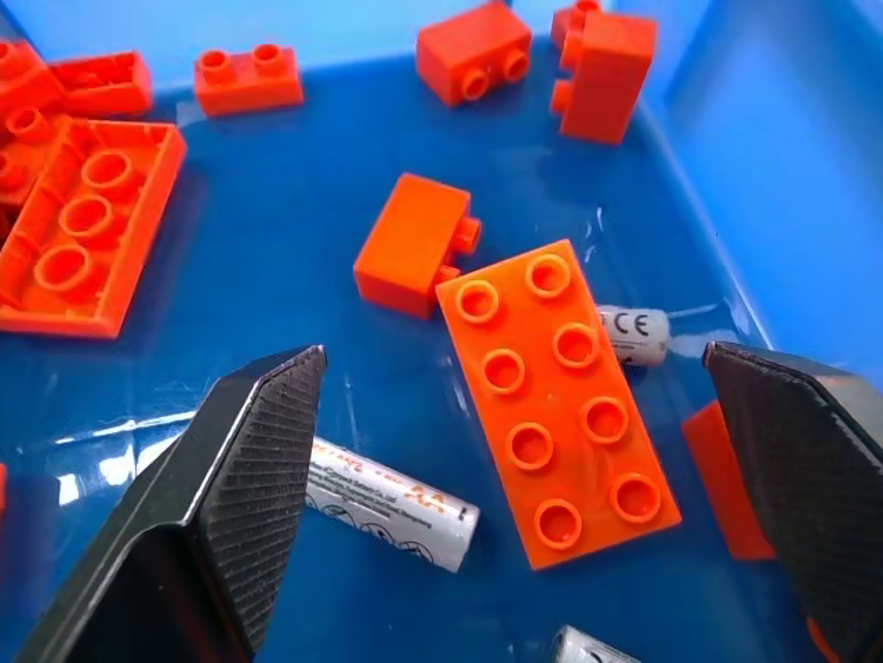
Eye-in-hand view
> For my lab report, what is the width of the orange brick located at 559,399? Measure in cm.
~2.9 centimetres.
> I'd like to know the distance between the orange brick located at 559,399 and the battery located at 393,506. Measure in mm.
~38 millimetres.
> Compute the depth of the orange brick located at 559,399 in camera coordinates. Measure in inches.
~4.2 inches.
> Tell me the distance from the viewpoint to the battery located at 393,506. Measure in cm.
~10.4 centimetres.
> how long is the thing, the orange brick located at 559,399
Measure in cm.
~5.9 centimetres.
